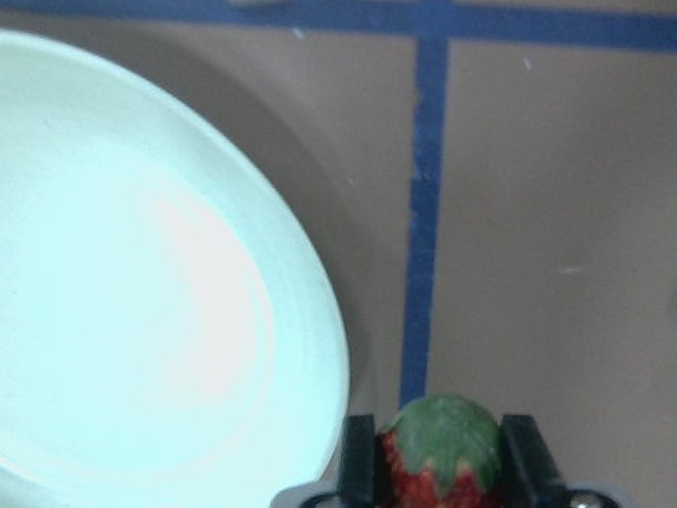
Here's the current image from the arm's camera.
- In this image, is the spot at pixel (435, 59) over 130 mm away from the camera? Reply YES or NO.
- YES
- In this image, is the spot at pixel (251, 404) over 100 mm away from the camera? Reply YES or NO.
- YES
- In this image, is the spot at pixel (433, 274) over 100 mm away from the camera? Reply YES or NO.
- YES
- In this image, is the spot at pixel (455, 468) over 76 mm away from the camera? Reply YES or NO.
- YES
